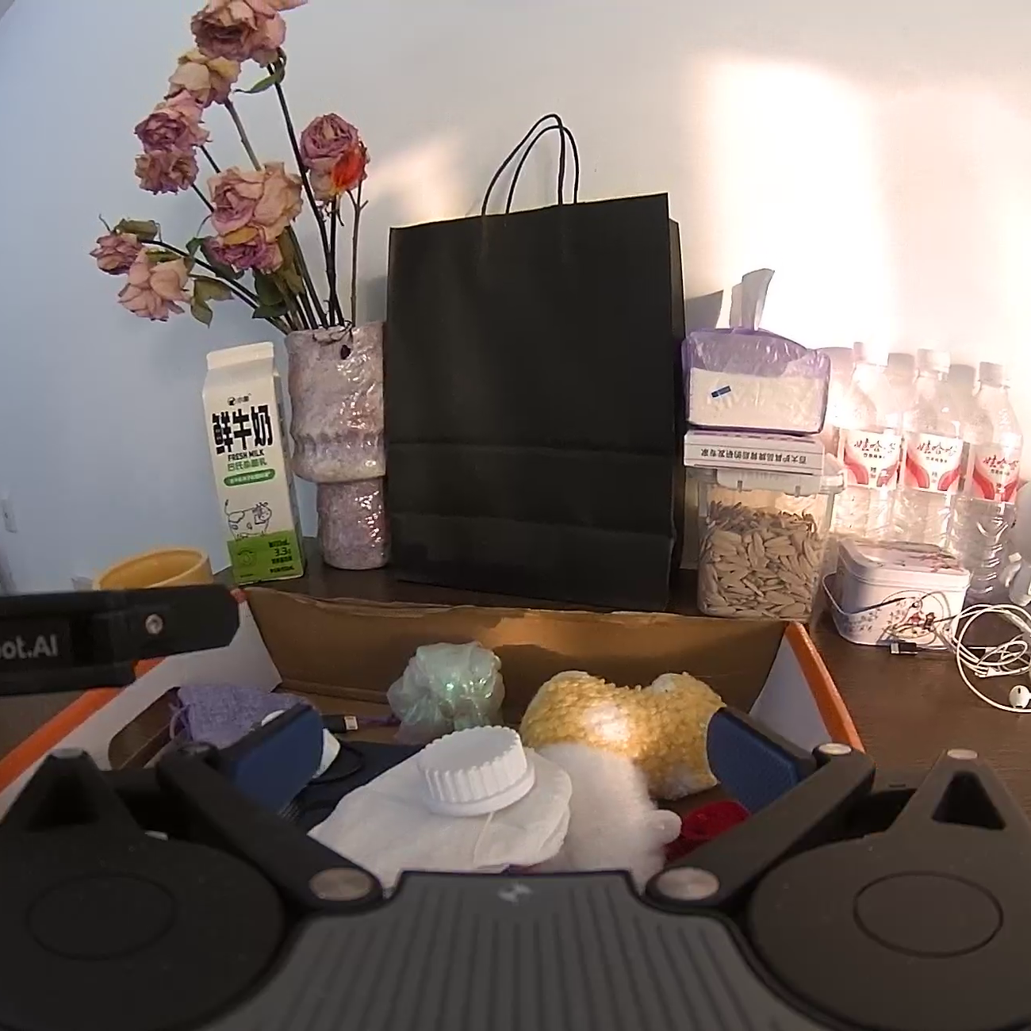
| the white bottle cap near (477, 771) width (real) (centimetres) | 3.6 |
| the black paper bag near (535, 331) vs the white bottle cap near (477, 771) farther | black paper bag |
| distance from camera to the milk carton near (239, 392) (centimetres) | 49.1 |
